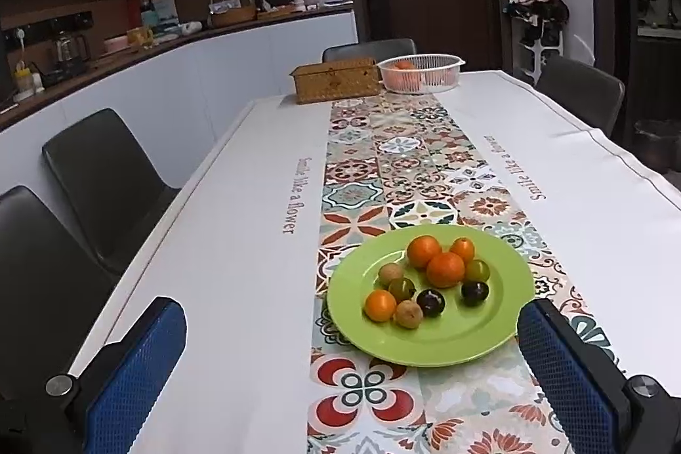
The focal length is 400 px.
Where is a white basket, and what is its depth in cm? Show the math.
Location: (420, 72)
Endpoints: (379, 73), (459, 73)
Size in the image = 459 - 379 = 80 px
Actual size: about 24.2 cm
Depth = focal length * actual size / size in the image = 400 * 24.2 / 80 = 121.0 cm
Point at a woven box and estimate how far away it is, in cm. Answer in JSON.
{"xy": [335, 81], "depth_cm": 117.3}
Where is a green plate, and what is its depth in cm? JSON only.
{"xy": [462, 341], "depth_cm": 34.3}
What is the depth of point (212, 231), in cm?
60.7
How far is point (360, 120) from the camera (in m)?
0.988
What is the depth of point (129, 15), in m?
1.998
